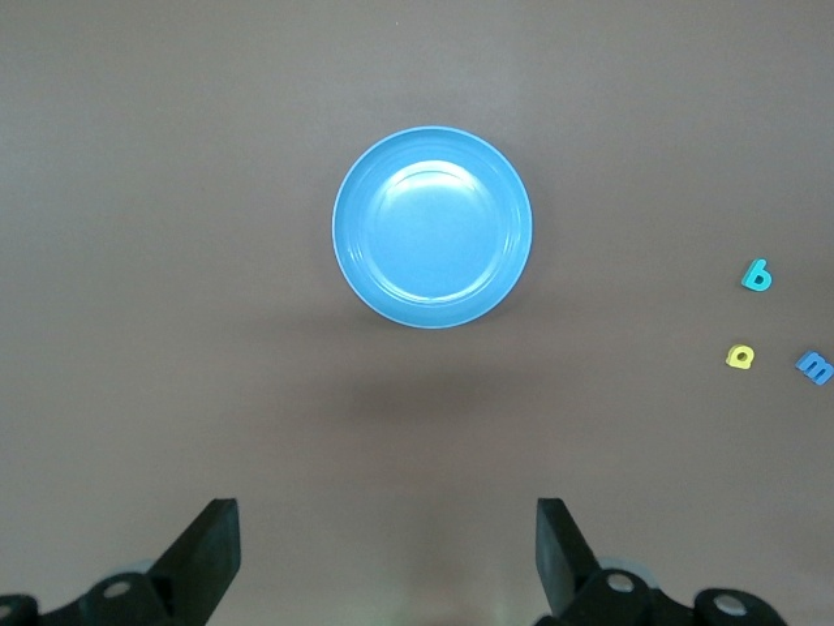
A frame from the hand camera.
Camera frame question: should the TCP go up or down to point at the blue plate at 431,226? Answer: up
